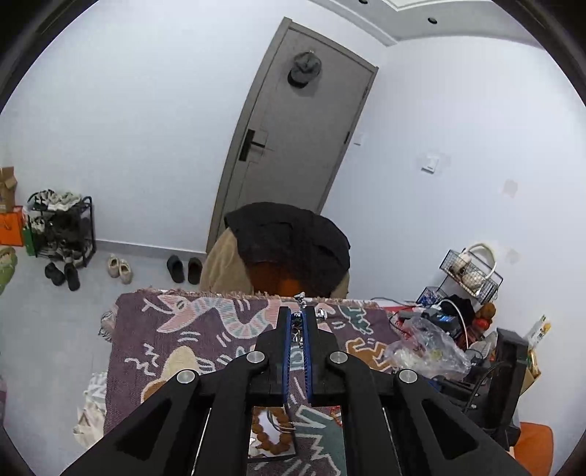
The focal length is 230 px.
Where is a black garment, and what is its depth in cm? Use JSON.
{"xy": [296, 238], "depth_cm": 78.6}
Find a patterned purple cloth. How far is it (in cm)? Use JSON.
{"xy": [163, 334], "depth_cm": 38.1}
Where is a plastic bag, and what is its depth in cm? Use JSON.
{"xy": [424, 349], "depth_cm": 52.2}
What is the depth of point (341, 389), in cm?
6.6
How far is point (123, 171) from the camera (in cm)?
116.4
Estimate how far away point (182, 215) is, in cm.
154.3
